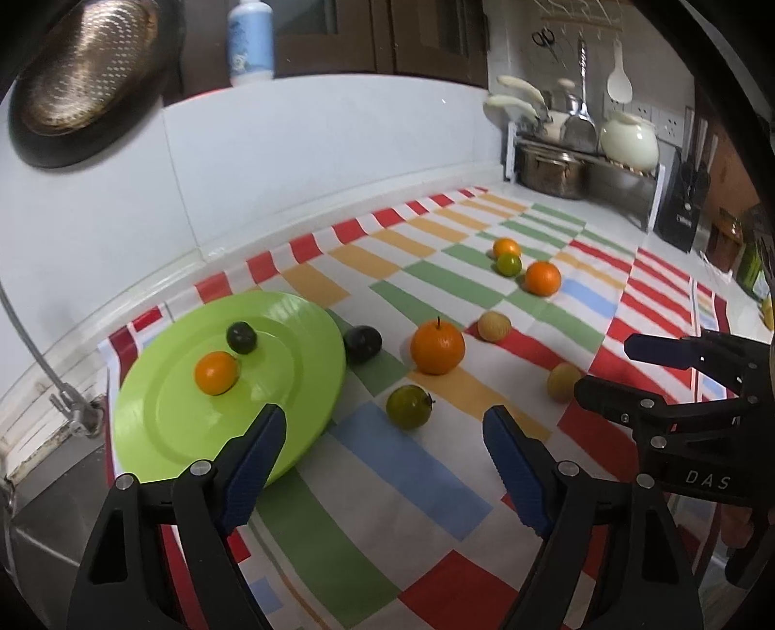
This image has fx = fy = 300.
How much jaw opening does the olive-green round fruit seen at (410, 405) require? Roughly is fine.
27 mm
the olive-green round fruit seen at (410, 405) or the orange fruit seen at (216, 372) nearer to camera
the olive-green round fruit
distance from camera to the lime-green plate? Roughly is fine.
183 mm
